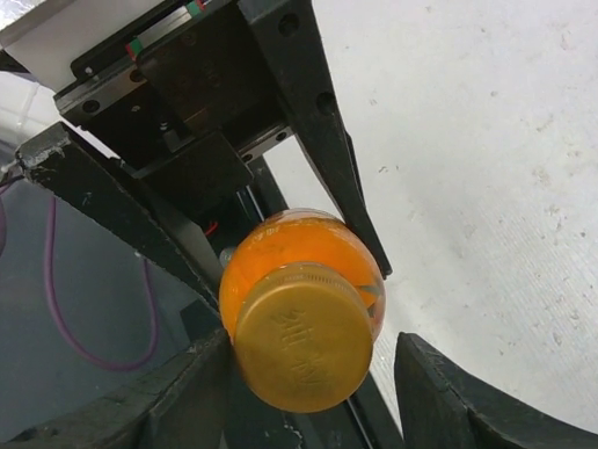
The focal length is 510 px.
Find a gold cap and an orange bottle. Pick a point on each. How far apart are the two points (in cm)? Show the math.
Gold cap: at (301, 342), depth ~ 13.8 cm
Orange bottle: at (301, 290), depth ~ 13.5 cm
Difference across the image ~ 1.4 cm
Depth difference = 13.8 - 13.5 = 0.3 cm
Total distance = sqrt(difference across the image**2 + depth difference**2) = sqrt(1.4**2 + 0.3**2) = 1.4 cm
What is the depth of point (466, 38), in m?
0.521
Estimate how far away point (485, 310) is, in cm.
44.6
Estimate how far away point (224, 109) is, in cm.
20.1
